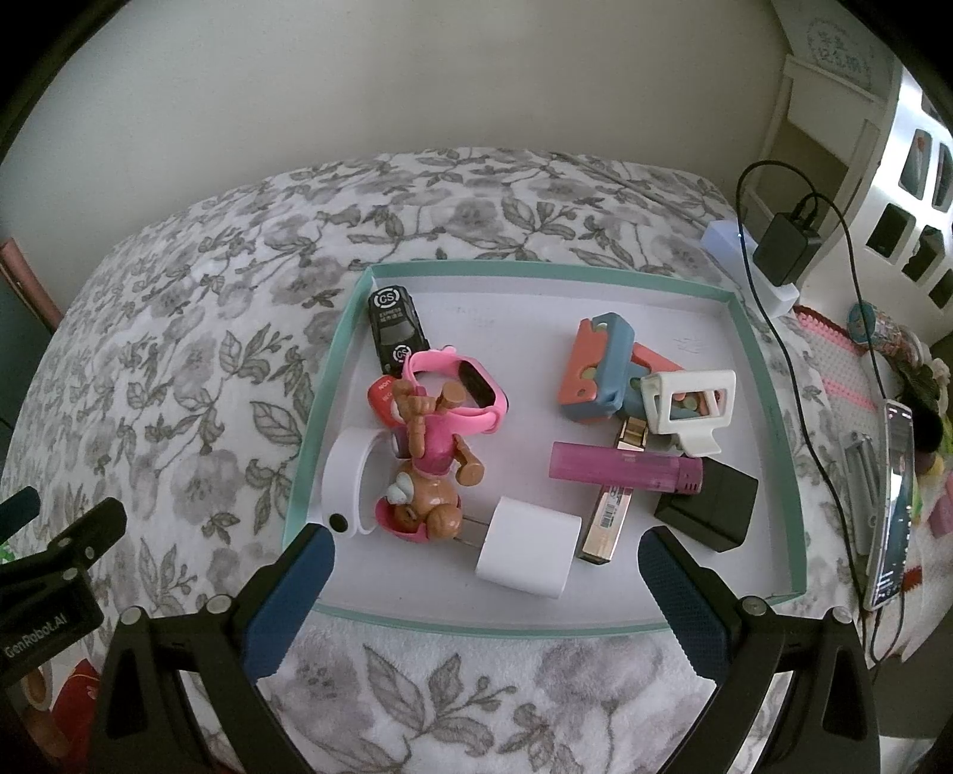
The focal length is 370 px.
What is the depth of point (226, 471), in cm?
20.7
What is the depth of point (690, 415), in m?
0.192
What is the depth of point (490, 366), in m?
0.233
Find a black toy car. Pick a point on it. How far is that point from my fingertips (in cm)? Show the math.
Where the fingertips would meet: at (486, 520), depth ~ 12.9 cm
Black toy car: at (395, 326), depth ~ 21.8 cm
Ahead = object depth - fingertip depth = 21.8 - 12.9 = 8.9 cm
Right of the fingertips ~ -5.6 cm
Down from the fingertips ~ -9.4 cm
Total distance = sqrt(ahead**2 + right**2 + down**2) = sqrt(8.9**2 + (-5.6)**2 + (-9.4)**2) = 14.1 cm
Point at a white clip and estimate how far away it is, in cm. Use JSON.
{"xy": [683, 383], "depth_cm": 16.8}
